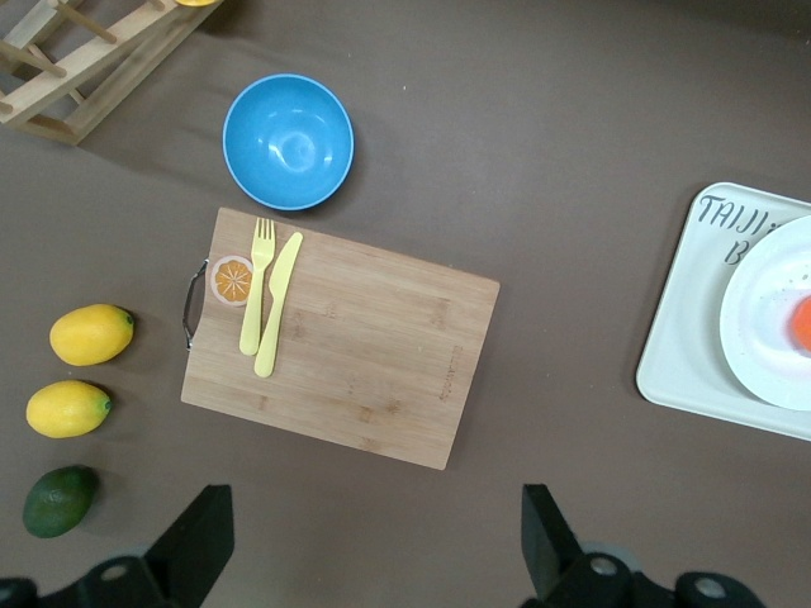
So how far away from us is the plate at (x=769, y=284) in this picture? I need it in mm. 562
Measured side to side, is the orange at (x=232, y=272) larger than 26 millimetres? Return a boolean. true
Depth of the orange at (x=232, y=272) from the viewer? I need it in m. 0.557
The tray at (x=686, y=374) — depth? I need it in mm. 581
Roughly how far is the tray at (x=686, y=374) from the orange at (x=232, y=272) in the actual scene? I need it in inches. 21.4
